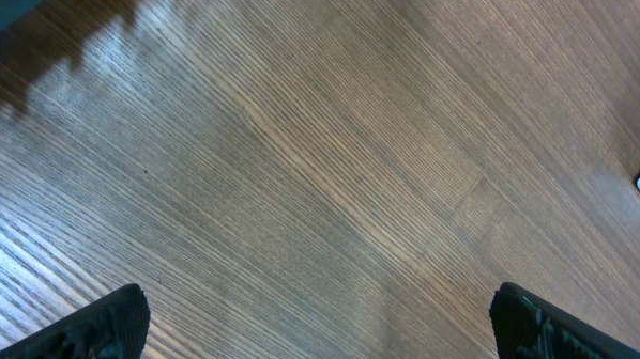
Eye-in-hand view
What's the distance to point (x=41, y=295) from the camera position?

18.6 centimeters.

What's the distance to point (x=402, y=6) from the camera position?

25.1 centimeters.

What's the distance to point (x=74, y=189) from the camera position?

19.0 centimeters.

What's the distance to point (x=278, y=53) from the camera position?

22.4 centimeters.

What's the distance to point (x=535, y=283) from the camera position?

28.9 centimeters.

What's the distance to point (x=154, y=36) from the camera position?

20.2 centimeters.

